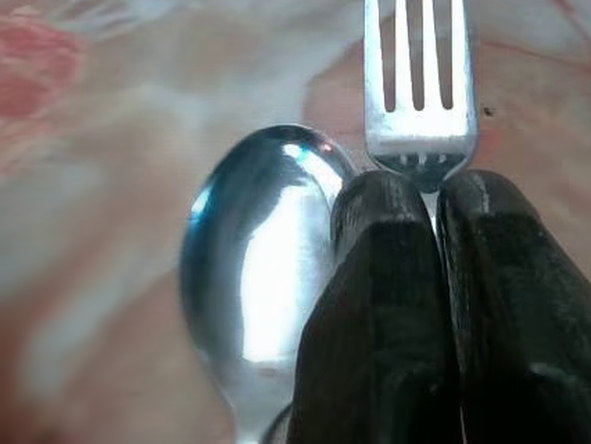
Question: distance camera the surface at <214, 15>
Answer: 172 millimetres

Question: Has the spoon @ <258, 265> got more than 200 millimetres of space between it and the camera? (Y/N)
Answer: N

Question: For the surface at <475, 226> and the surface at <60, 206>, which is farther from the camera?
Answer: the surface at <60, 206>

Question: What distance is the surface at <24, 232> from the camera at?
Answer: 137 millimetres

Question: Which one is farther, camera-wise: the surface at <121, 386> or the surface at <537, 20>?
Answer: the surface at <537, 20>

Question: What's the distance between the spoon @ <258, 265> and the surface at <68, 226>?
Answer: 54 millimetres

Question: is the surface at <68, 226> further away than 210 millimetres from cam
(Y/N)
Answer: N

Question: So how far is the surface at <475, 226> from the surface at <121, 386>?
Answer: 82 millimetres

